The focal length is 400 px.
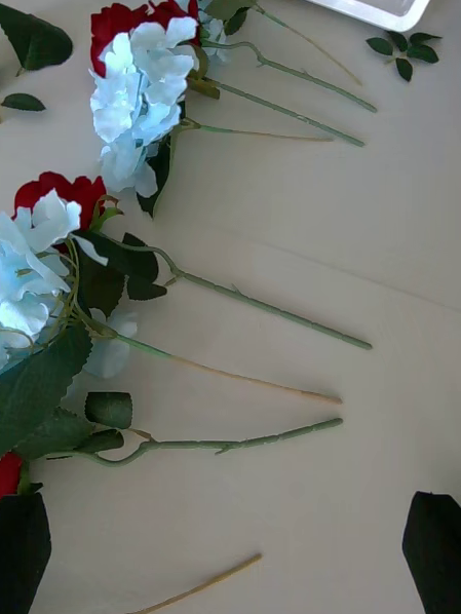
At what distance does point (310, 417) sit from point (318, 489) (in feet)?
0.189

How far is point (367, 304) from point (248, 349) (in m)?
0.135

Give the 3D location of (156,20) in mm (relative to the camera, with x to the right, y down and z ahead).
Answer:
(-64, -250, 345)

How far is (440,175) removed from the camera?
50.9 centimetres

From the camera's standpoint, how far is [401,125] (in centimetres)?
53.6

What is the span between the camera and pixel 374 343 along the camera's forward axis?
391mm

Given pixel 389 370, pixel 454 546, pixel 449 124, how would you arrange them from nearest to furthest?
1. pixel 454 546
2. pixel 389 370
3. pixel 449 124

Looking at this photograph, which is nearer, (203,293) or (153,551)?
(153,551)

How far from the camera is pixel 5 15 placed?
0.443 meters

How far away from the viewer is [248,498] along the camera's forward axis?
12.37 inches

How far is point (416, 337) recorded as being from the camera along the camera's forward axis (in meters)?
0.402

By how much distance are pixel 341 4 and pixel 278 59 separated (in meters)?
0.143

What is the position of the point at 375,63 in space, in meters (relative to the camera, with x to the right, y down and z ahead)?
(0.213, -0.360, 0.587)

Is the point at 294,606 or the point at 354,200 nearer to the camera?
the point at 294,606

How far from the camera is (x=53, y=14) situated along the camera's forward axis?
51.4 cm

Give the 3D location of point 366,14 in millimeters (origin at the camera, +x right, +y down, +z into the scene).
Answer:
(200, -432, 588)

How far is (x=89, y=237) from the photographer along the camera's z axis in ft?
1.032

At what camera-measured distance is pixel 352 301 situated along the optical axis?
407mm

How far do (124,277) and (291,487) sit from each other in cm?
22.5

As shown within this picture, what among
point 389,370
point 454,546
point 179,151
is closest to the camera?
point 454,546

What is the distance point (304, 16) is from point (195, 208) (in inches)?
16.30

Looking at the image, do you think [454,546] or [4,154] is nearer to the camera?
[454,546]

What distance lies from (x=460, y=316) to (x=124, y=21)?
0.425m
